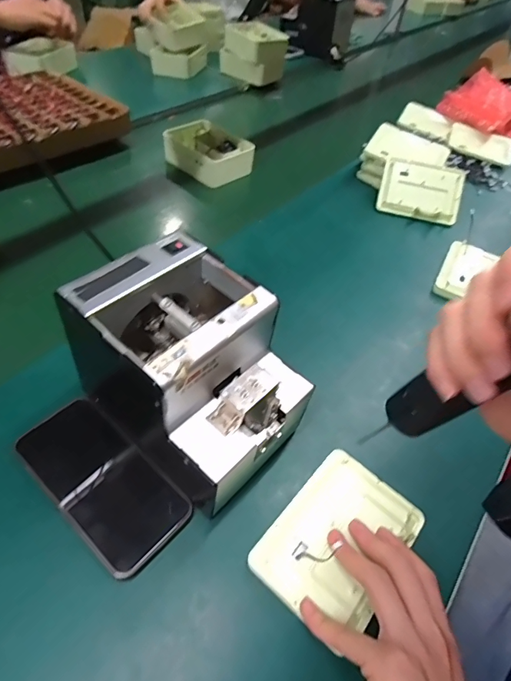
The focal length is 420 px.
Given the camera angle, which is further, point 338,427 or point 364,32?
point 364,32

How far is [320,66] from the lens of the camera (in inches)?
48.82

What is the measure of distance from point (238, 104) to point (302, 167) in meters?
0.24

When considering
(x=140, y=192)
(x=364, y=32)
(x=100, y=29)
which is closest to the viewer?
(x=140, y=192)

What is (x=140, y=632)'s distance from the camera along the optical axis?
0.31 m

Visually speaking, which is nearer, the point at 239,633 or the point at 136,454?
the point at 239,633

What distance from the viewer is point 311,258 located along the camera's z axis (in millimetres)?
616

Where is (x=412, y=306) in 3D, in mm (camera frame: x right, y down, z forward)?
(211, -45, 566)

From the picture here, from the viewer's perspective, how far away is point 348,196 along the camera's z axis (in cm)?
74.0

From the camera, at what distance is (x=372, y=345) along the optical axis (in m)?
0.52

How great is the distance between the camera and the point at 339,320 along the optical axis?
541mm

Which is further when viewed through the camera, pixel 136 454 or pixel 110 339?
pixel 136 454

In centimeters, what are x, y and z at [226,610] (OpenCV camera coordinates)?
(-2.2, 20.7, 32.3)

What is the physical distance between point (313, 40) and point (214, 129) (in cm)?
67.3

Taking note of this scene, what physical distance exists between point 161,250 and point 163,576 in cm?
26.4

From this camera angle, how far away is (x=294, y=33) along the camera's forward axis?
1.21m

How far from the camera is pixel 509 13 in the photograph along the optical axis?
79.44 inches

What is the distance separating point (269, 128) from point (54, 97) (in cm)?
51.7

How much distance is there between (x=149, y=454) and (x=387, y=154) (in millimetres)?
649

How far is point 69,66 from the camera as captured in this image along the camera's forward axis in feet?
3.35

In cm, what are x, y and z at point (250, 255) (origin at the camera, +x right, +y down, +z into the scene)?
(-0.7, -12.4, 61.2)

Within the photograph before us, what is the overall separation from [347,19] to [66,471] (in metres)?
1.42

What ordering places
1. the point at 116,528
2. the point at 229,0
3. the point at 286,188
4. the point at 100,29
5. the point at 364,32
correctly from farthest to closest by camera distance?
the point at 100,29 → the point at 364,32 → the point at 229,0 → the point at 286,188 → the point at 116,528
